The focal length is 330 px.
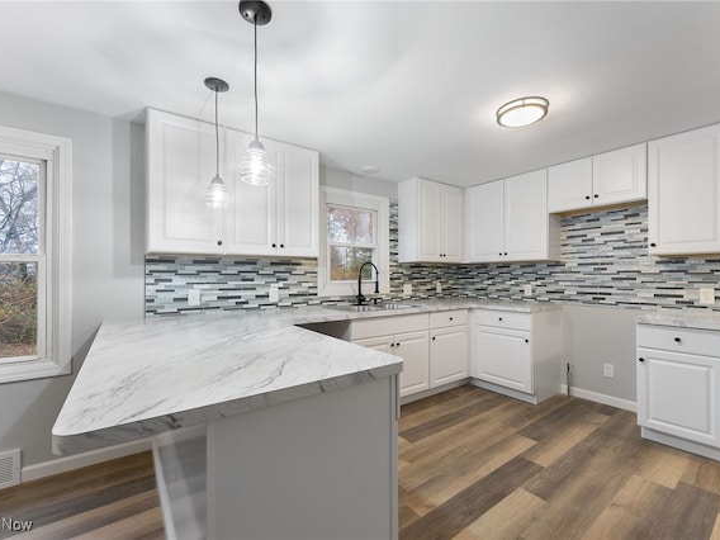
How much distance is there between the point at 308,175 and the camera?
8.88ft

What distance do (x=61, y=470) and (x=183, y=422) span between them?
213 centimetres

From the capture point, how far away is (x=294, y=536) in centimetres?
86

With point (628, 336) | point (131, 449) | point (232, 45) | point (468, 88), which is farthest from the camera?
point (628, 336)

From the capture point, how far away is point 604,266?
2.96 metres

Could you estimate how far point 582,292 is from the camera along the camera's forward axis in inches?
122

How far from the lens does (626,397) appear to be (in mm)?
2788

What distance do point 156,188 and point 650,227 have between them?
3486 millimetres

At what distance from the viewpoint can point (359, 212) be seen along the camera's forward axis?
350cm

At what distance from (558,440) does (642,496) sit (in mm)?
575

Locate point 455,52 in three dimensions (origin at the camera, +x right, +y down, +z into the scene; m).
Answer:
(0.45, -1.03, 1.56)

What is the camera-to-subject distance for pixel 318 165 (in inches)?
114

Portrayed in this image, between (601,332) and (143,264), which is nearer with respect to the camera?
(143,264)

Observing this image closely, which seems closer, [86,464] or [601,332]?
[86,464]

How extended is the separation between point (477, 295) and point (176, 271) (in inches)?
127

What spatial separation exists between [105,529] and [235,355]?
1.23 meters

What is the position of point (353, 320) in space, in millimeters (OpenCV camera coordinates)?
(-53, 386, 2570)

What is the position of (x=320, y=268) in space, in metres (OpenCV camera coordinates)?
(-0.38, -0.02, 3.15)

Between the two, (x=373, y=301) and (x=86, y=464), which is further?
(x=373, y=301)

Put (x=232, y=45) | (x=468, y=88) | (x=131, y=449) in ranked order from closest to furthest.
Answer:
(x=232, y=45) → (x=468, y=88) → (x=131, y=449)

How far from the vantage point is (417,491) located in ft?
5.82

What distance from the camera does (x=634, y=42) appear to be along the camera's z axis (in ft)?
4.84

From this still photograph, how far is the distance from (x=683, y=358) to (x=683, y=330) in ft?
0.59
